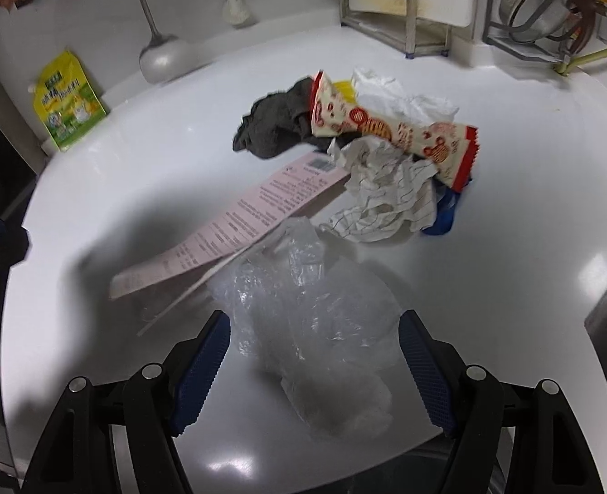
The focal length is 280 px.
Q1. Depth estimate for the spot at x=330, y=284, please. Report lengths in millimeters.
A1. 126mm

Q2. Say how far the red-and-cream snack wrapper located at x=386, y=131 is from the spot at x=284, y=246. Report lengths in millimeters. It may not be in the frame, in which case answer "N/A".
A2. 88mm

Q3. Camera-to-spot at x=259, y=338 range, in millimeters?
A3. 131mm

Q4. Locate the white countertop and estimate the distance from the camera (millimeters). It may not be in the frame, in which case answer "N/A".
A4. x=517, y=213, 167mm

